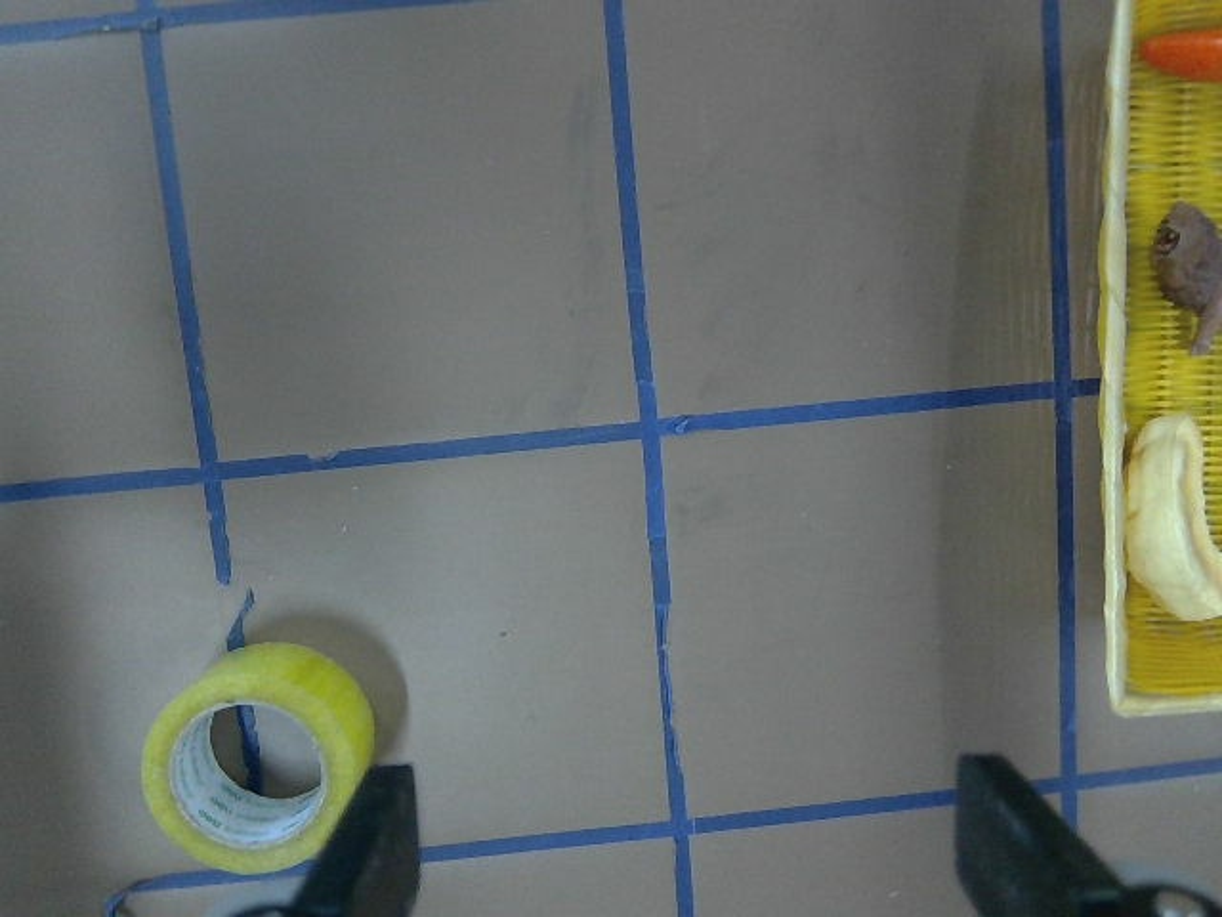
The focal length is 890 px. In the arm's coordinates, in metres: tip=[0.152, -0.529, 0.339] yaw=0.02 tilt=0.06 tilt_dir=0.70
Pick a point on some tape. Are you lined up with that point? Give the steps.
Tape: pixel (235, 830)
Where the gripper would land: (614, 523)
Offset right in the image ≈ -0.210 m
Offset up in the image ≈ -0.158 m
Image right, in the arm's axes = (cos(yaw), sin(yaw)) = (cos(0.02), sin(0.02)) = (1.000, 0.020)
Image up, in the arm's axes = (-sin(yaw), cos(yaw)) = (-0.020, 1.000)
Move = offset right × image right + offset up × image up = -0.210 × (1.000, 0.020) + (-0.158) × (-0.020, 1.000) = (-0.207, -0.162) m
Goal = tip + move = (0.152, -0.529) + (-0.207, -0.162) = (-0.055, -0.691) m
Distance to move = √((-0.207)² + (-0.162)²) = 0.263 m
Lined up (within 0.02 m)? 0.263 ≥ 0.02, so no
